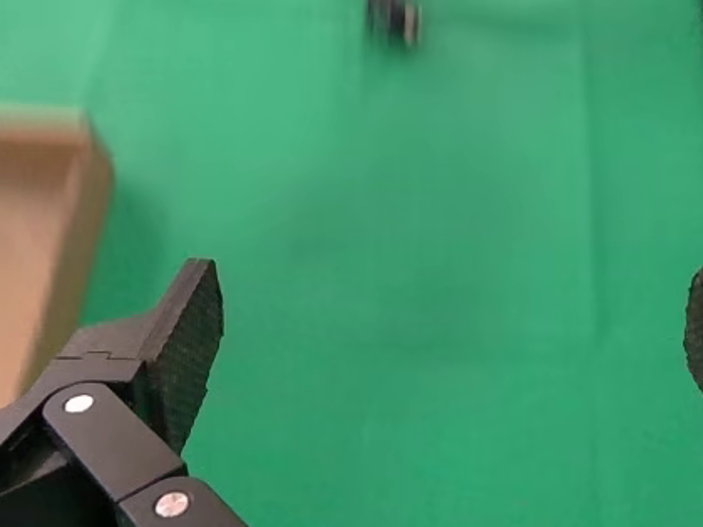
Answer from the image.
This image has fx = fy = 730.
Depth reading at the box wall near (77, 214)? Answer: approximately 412mm
What's the z-distance of the spot at (496, 261) from the camera? Answer: approximately 430mm
Give me the range from the camera to the spot at (454, 253). Answer: approximately 433mm
How much distance lies between the spot at (34, 56) and the box wall near (77, 214), point to point? Answer: approximately 153mm
Judging from the image, how far is the spot at (454, 253) from the spot at (496, 261)? Answer: approximately 25mm
What distance is the spot at (675, 143) from the camera at? Answer: approximately 466mm
Pick the farther one: the spot at (447, 397) or the spot at (89, 402). Answer: the spot at (447, 397)
